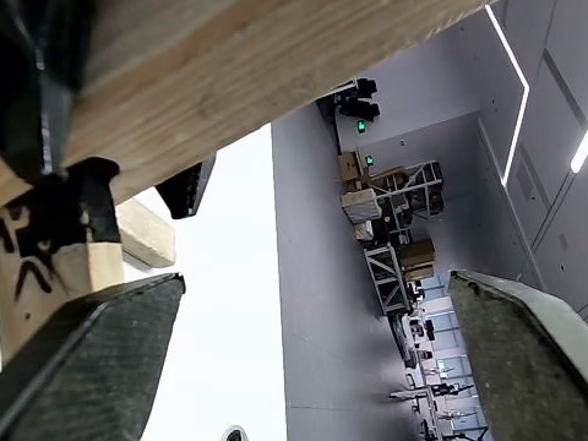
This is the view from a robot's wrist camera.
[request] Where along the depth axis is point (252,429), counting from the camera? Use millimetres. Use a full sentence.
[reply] The distance from the camera to point (252,429) is 360 mm.
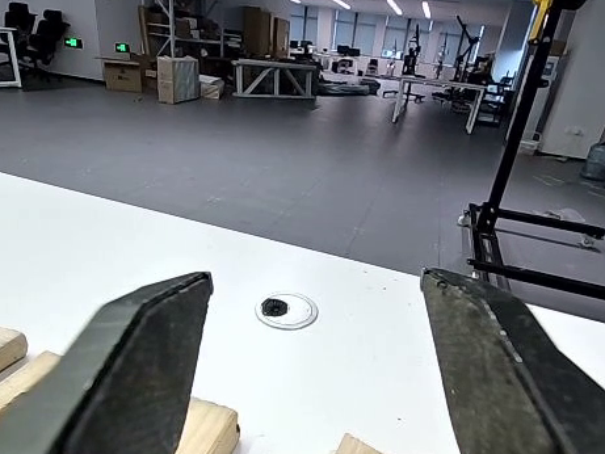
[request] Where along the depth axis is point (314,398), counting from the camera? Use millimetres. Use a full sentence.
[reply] The distance from the camera to point (314,398) is 284 mm.
